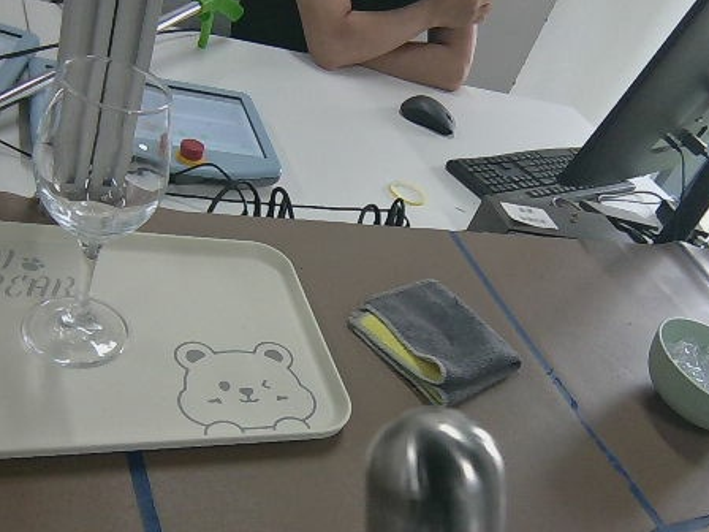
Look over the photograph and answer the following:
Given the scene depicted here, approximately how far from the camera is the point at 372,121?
51.29 inches

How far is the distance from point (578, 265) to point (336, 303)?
37.1cm

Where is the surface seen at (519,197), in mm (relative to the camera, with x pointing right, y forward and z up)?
(269, 1197, 112)

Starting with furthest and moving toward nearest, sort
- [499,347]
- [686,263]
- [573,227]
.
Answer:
1. [573,227]
2. [686,263]
3. [499,347]

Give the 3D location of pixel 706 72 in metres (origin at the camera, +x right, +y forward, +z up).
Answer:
(0.475, 0.993, 0.261)

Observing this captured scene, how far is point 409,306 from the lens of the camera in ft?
2.218

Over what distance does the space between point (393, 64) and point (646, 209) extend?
570 millimetres

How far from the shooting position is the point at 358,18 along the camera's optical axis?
1413 millimetres

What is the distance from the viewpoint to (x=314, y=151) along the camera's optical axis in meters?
1.129

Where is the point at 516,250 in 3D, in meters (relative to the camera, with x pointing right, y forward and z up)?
(0.191, 0.864, 0.018)

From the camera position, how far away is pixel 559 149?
149.0cm

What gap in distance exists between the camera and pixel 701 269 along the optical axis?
3.341ft

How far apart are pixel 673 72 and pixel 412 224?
389 millimetres

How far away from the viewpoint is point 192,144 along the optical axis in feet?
3.010

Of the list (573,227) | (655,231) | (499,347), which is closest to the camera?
(499,347)

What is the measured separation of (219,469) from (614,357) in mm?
456

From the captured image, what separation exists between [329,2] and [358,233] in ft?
2.501

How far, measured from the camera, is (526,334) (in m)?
0.731

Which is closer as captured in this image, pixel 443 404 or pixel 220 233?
pixel 443 404

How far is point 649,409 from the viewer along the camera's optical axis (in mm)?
701

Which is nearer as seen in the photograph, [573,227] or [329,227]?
[329,227]

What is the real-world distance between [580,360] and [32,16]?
94.6 cm

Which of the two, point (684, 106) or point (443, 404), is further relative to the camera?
point (684, 106)
